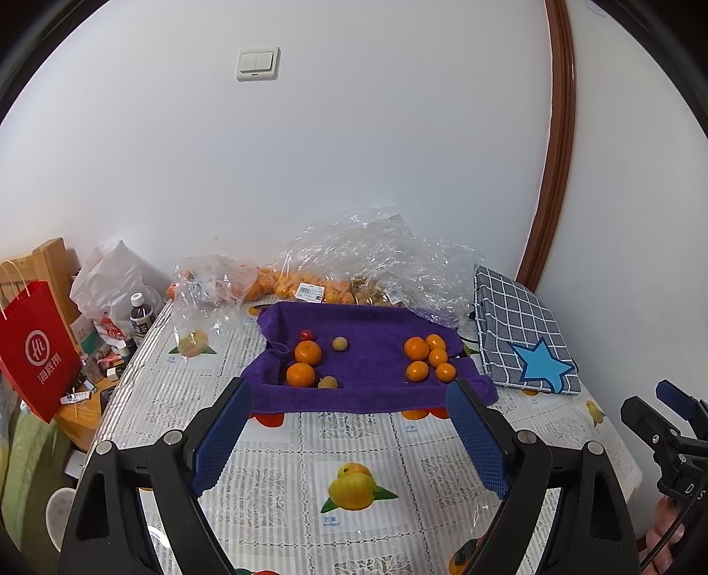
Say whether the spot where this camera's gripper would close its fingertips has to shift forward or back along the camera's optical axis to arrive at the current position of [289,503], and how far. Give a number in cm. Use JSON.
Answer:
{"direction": "forward", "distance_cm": 10.3}

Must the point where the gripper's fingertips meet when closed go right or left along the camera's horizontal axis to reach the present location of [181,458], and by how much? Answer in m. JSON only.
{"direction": "left", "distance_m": 0.050}

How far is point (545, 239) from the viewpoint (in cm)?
64.0

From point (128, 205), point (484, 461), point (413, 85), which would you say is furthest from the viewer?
point (128, 205)

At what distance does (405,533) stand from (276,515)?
0.140 meters

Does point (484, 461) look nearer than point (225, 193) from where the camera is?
Yes

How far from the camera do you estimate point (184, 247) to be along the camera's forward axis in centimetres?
58.5

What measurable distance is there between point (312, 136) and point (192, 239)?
379 millimetres

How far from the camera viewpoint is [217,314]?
452 mm

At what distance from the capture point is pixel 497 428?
75 millimetres

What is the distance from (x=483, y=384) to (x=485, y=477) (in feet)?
1.155

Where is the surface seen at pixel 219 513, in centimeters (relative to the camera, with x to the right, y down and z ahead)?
(-13.9, 22.1, 20.3)

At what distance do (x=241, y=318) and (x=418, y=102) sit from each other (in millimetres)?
612

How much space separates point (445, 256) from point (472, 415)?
417 millimetres

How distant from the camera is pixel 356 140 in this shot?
51.9 centimetres

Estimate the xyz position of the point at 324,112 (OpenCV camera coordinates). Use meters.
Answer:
(-0.055, -0.419, 0.476)

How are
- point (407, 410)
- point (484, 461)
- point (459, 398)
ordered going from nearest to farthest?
point (484, 461) → point (459, 398) → point (407, 410)

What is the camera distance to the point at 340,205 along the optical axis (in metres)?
0.595

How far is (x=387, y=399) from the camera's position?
35.4 cm

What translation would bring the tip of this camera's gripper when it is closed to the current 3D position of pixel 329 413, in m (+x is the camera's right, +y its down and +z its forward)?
(-0.027, 0.111, 0.221)

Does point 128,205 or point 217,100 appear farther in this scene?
point 128,205

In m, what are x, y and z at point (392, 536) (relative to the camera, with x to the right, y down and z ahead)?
(0.045, 0.243, 0.209)

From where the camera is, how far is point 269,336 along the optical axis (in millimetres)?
413

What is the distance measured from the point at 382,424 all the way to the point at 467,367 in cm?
17.7

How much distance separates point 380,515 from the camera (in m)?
0.232

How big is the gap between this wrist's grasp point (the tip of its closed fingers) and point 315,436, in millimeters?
231

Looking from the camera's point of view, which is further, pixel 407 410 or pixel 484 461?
pixel 407 410
